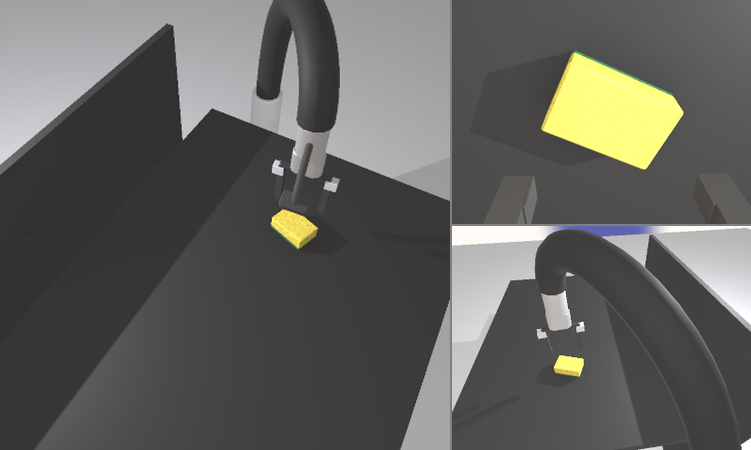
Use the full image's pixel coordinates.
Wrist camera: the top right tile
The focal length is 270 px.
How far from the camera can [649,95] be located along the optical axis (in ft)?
0.643

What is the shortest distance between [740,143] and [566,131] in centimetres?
16.2

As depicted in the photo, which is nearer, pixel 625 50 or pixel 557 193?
pixel 625 50

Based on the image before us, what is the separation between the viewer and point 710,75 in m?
0.225

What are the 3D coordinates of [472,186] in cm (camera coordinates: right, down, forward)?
(-13.1, 7.6, 27.4)

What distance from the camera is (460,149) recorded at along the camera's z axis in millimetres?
254

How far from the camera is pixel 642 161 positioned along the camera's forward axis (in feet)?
0.717

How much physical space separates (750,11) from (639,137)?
12.3 centimetres

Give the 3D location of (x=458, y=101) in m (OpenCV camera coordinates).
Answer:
(-0.124, -0.009, 0.231)

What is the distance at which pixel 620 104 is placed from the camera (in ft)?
0.643

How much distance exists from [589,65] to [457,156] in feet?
0.532

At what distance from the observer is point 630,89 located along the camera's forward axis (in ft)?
0.630

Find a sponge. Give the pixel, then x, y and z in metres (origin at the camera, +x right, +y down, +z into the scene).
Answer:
(611, 112), at (0.007, 0.000, 0.198)

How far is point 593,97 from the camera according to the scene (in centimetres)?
19.3

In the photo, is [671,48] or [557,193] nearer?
[671,48]

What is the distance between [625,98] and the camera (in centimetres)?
19.4

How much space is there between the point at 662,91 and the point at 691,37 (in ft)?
0.153
